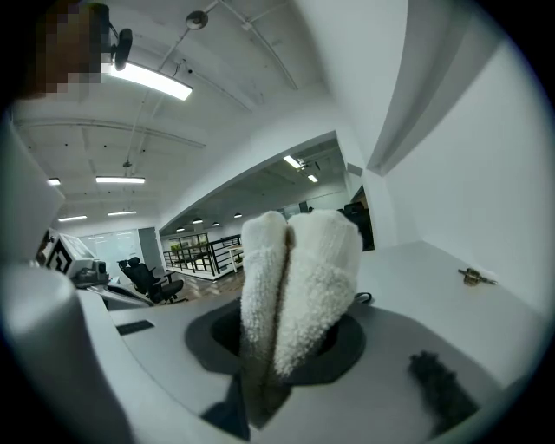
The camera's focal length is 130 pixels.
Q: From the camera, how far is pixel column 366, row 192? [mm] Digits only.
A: 1506
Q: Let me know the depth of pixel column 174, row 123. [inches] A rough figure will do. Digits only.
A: 71
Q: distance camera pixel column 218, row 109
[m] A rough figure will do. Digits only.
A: 1.91
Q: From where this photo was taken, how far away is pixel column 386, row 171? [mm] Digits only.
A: 1033
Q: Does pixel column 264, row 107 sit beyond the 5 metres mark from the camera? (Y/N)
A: N.
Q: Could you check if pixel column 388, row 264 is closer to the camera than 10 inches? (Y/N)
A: N.
